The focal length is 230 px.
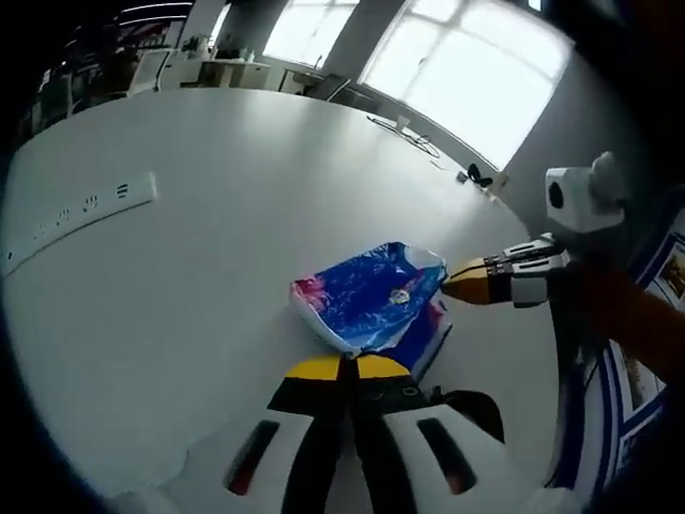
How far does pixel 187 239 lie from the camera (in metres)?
0.15

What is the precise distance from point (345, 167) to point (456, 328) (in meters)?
0.30

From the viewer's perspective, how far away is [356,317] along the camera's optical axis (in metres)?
0.14

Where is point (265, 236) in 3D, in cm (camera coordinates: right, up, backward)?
(-7.2, 1.6, -18.7)

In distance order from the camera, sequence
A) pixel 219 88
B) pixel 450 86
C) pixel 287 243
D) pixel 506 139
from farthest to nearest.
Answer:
pixel 450 86
pixel 506 139
pixel 219 88
pixel 287 243

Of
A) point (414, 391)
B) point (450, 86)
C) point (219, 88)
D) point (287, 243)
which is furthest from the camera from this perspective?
point (450, 86)

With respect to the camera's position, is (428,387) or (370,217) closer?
(428,387)

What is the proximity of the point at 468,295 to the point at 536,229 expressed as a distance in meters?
1.96

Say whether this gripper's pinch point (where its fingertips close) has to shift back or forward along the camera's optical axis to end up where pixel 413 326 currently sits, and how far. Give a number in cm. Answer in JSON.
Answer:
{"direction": "forward", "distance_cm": 2.9}

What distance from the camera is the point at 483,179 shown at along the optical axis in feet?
3.54

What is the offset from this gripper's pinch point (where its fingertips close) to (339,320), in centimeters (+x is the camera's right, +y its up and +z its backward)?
(-0.3, 1.1, -0.7)

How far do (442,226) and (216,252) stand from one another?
0.35 meters

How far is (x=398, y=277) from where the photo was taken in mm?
174

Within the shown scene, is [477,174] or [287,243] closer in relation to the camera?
[287,243]

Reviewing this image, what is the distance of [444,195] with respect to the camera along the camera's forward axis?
0.54 meters

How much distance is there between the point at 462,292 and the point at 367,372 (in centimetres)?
12.3

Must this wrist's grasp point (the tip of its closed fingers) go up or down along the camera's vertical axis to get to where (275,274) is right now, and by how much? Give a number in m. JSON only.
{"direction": "up", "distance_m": 0.035}

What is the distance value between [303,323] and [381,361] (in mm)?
68

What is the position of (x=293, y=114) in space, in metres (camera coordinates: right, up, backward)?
(-0.147, 0.376, -0.504)

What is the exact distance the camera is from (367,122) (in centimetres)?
83.8

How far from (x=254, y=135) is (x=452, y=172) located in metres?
0.86

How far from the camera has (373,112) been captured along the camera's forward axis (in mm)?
1966

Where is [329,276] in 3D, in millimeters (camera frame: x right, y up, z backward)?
(-14, -15, -154)

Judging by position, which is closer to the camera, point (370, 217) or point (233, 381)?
point (233, 381)

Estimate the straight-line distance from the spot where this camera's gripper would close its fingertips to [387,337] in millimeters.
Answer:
27

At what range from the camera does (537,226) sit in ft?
4.59

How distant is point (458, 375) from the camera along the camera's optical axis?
0.17m
